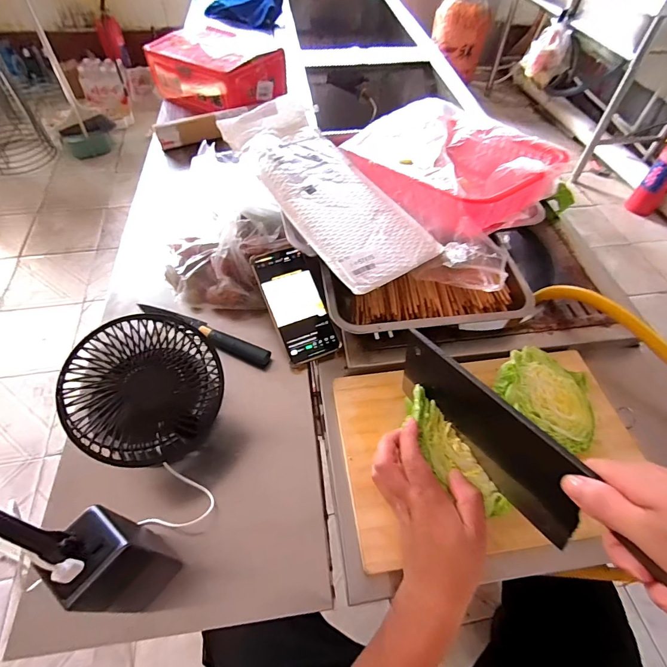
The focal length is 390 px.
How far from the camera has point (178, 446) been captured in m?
0.429

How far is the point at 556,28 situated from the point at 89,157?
2.609m

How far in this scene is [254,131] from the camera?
597 millimetres

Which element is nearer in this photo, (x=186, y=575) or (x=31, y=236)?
(x=186, y=575)

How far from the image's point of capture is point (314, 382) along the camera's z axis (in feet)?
1.700

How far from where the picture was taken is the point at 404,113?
2.088ft

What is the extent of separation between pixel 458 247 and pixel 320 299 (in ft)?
0.647

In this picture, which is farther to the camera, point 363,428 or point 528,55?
point 528,55

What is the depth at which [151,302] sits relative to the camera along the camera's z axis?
0.603 meters

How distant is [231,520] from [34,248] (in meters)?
1.844

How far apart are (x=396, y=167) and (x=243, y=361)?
13.95 inches

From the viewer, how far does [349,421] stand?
18.34 inches

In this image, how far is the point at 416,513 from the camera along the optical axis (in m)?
0.342

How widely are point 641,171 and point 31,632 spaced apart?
293.6 centimetres

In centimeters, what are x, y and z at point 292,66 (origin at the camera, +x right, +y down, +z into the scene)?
(-11.5, -74.7, 108.3)

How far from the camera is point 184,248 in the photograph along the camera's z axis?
58.5cm

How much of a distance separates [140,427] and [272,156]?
412 millimetres

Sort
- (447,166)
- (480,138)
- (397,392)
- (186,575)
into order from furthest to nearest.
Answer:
1. (480,138)
2. (447,166)
3. (397,392)
4. (186,575)

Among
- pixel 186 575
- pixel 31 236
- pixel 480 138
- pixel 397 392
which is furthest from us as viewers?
pixel 31 236

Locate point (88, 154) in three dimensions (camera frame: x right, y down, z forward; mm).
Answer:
(-1333, -972, 2103)

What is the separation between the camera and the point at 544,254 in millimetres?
654

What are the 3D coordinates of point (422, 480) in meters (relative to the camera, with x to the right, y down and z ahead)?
(0.078, 0.129, 0.339)

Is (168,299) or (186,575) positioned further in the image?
(168,299)
